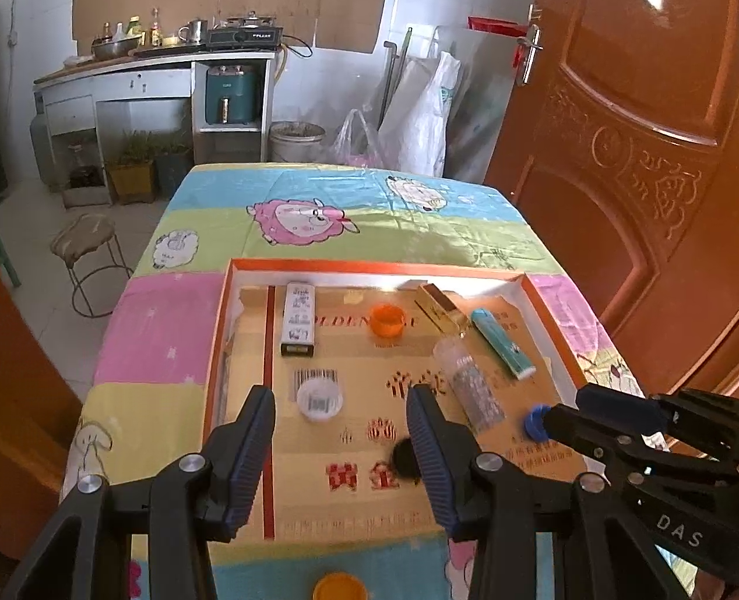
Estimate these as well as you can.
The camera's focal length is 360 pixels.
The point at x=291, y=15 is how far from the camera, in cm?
roughly 139.7cm
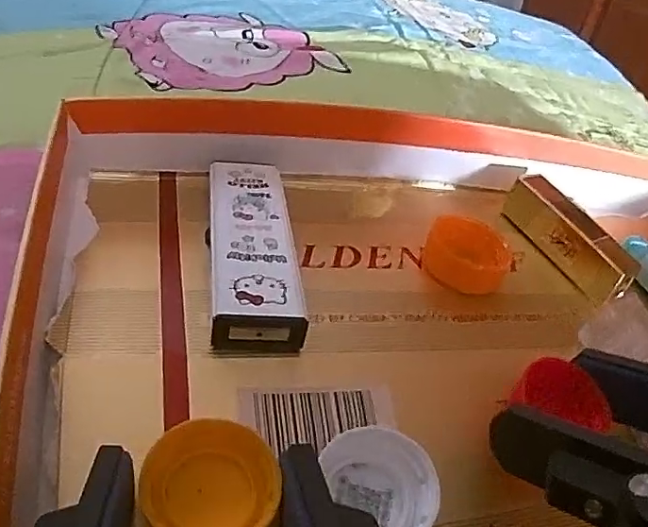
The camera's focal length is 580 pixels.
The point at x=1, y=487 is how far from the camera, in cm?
roughly 9.3cm
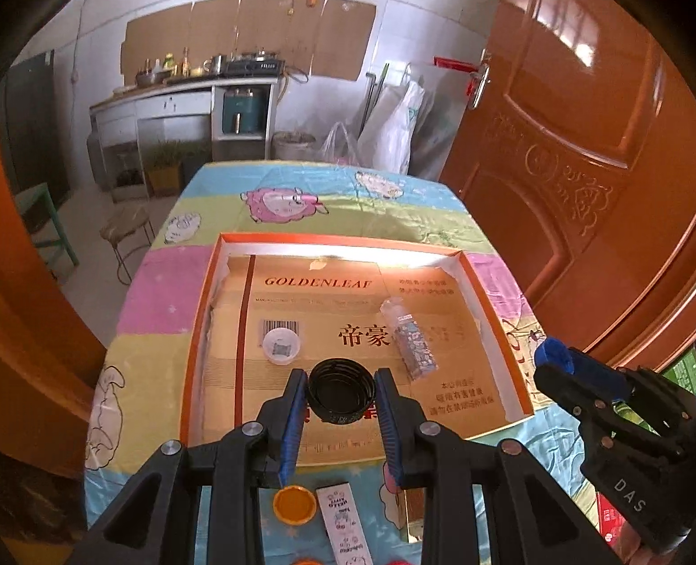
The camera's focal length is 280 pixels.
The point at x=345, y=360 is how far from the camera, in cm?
roughly 12.3cm
